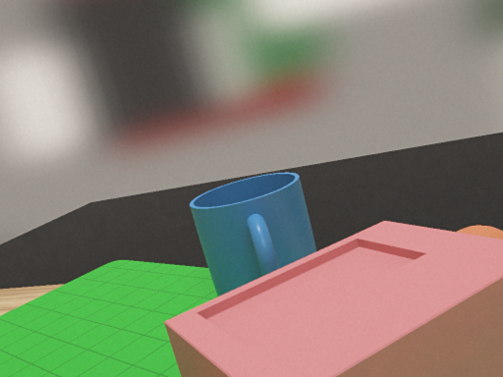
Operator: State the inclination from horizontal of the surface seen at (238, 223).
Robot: ~90 degrees.
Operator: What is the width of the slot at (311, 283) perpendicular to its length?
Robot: ~1.7 in.
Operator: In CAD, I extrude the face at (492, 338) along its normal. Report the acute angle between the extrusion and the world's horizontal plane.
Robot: ~0 degrees.
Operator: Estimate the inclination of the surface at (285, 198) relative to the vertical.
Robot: ~0 degrees.
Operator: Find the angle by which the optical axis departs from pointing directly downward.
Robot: ~79 degrees.
